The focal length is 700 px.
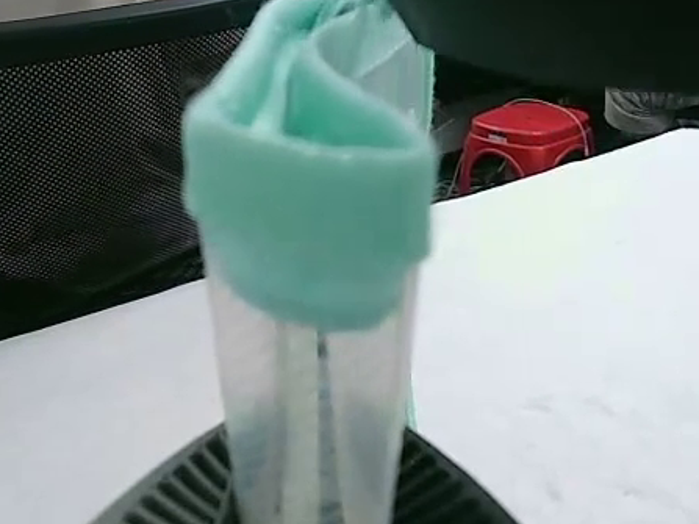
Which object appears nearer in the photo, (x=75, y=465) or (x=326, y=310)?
(x=326, y=310)

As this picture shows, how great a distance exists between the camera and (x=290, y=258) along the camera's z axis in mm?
94

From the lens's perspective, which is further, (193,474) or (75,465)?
(75,465)

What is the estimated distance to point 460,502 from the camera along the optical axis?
0.10 meters

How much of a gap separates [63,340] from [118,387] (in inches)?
2.44

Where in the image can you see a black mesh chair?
(16, 169)

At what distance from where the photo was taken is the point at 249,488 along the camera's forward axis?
0.353 feet

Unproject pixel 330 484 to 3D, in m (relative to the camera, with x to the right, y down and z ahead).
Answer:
(-0.003, 0.033, 0.105)

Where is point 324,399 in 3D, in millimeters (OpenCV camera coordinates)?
(-4, 20, 102)

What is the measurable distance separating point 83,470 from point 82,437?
2.1 centimetres

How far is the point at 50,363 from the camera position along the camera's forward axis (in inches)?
14.38

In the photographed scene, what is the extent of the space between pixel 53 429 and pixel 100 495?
0.06m

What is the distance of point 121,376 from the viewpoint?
348 millimetres

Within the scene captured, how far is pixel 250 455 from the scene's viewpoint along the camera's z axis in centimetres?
10.6

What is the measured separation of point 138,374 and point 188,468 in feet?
0.83

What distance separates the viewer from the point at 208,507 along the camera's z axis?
10.1cm

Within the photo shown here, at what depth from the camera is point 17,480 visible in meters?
0.30
